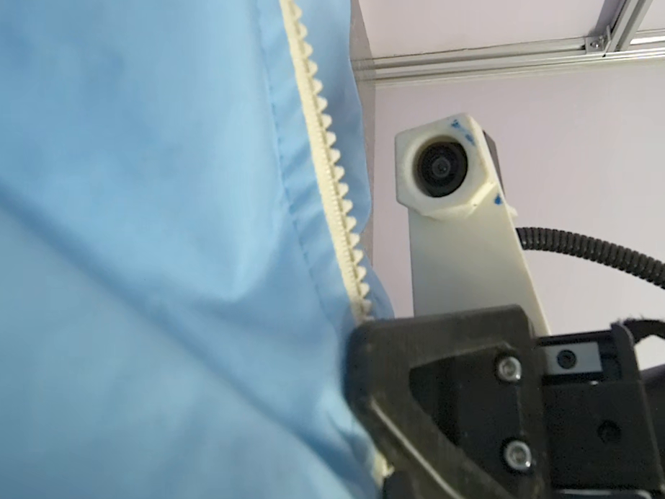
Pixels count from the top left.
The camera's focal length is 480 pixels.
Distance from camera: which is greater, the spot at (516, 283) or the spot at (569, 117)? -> the spot at (569, 117)
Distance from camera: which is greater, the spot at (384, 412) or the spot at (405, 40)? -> the spot at (405, 40)
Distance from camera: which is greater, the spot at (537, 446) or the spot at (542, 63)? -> the spot at (542, 63)
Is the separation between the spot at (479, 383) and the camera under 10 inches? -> yes
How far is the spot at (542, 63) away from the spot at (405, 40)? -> about 9.0 inches
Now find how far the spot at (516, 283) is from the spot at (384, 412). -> about 3.4 inches
